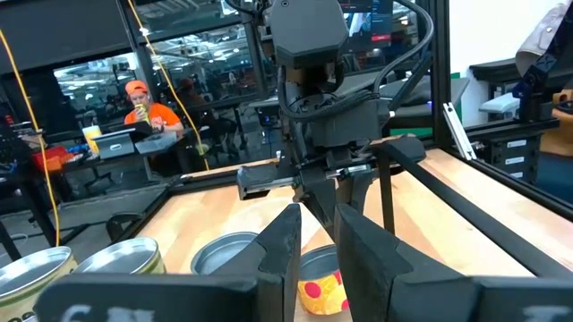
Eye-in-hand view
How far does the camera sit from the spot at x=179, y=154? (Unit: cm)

approximately 236.3 centimetres

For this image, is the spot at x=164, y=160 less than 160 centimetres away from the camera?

no

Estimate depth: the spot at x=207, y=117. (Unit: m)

approximately 3.453 metres

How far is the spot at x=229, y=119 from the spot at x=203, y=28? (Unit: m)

approximately 1.070 metres

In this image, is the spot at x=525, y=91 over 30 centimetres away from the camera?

yes

